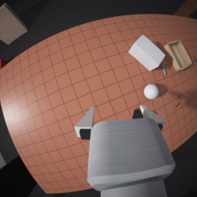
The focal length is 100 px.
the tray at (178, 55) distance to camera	289 mm
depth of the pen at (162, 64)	282 mm
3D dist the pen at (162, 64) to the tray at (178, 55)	112 mm
